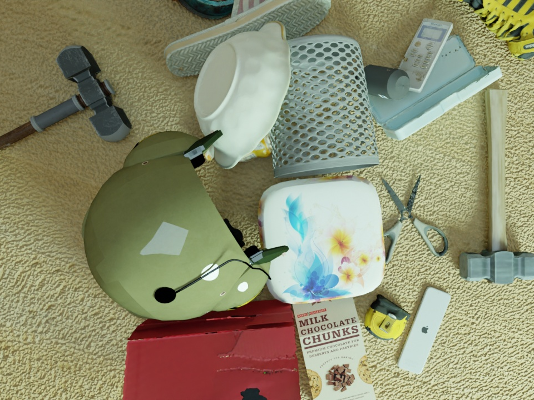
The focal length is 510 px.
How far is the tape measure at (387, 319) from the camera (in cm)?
83.8
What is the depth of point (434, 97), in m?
0.776
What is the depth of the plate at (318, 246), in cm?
76.1
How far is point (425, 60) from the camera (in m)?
0.807
